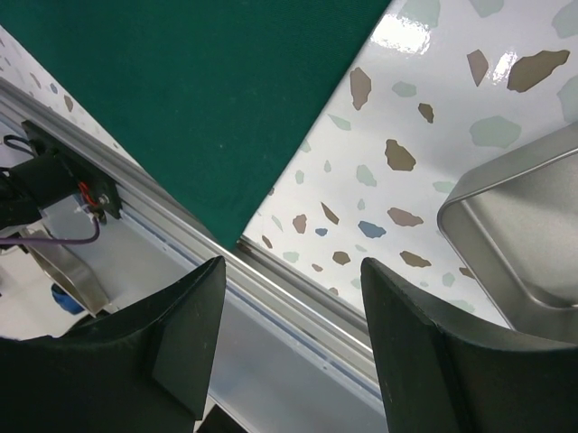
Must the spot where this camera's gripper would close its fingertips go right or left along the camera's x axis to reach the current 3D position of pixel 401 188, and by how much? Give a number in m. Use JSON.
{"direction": "right", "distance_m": 0.060}

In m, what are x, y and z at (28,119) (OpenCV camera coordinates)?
(-0.378, -0.145, 0.495)

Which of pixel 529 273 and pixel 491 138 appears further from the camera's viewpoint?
pixel 529 273

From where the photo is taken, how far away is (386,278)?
11.5 centimetres

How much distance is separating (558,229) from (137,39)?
0.945 ft

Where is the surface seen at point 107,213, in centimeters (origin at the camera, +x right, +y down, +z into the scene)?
(-27.6, -1.3, 51.4)

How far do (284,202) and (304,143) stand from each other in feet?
0.188

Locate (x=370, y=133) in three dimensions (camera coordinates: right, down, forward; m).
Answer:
(0.040, -0.048, 0.189)

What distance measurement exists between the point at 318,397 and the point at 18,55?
531 millimetres

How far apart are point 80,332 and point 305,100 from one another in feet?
0.542

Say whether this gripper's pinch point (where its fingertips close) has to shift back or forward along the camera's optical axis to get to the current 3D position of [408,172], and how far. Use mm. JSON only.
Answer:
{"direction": "forward", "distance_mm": 39}

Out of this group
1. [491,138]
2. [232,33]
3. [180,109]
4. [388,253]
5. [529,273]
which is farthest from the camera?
[180,109]

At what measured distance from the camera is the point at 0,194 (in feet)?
1.329

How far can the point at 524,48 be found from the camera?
131 millimetres

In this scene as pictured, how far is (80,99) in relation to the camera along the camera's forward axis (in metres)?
0.366

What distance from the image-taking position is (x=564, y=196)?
0.491 feet

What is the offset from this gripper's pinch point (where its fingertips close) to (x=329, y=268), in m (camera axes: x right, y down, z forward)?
(0.027, 0.018, 0.128)

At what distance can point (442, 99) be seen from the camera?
15.8cm

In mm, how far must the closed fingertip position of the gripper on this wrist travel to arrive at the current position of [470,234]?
92

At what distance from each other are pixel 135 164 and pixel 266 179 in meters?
0.200

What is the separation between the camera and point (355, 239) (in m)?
0.242

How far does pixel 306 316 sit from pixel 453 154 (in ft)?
0.728

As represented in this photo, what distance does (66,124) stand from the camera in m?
0.429

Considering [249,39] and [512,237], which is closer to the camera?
[512,237]

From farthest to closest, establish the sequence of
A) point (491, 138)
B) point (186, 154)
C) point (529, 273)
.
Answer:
1. point (186, 154)
2. point (529, 273)
3. point (491, 138)

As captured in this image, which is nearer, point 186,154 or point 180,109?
point 180,109

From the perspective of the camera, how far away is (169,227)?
16.42 inches
